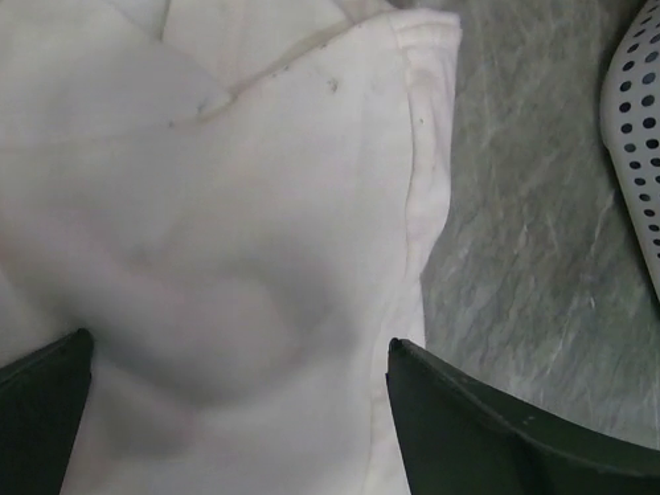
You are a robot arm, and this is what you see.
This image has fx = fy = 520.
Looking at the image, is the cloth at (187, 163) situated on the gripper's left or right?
Left.

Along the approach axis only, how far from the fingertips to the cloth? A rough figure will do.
Approximately 2 inches.

